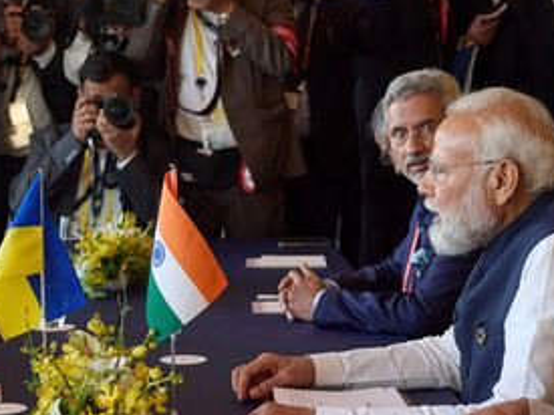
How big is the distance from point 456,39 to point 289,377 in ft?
14.2

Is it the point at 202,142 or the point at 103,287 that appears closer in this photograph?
the point at 103,287

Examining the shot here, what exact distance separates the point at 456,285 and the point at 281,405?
114cm

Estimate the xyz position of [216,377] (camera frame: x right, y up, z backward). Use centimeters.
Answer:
(-12, -34, -326)

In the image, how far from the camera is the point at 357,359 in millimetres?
3298

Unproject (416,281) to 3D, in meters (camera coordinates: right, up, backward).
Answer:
(0.35, -0.19, -4.14)

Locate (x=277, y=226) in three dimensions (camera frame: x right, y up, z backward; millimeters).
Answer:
(-1, -72, -6088)

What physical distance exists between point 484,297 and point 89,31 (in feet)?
10.3

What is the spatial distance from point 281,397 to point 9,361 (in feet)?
2.27

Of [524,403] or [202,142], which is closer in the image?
[524,403]

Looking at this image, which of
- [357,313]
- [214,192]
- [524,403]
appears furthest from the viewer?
[214,192]

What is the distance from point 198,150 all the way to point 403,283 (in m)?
1.77

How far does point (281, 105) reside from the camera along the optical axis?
6091 mm

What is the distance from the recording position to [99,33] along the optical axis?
232 inches

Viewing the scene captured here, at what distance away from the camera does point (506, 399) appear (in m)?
2.80

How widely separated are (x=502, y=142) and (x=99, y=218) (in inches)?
99.6

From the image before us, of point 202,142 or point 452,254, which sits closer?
point 452,254

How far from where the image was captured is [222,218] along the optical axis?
5995mm

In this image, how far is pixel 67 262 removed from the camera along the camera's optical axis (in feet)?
10.6

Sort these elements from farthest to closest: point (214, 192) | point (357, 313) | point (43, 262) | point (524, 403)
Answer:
point (214, 192) → point (357, 313) → point (43, 262) → point (524, 403)

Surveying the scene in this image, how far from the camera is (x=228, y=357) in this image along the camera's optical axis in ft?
11.4

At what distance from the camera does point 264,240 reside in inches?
222

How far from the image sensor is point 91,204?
550 centimetres
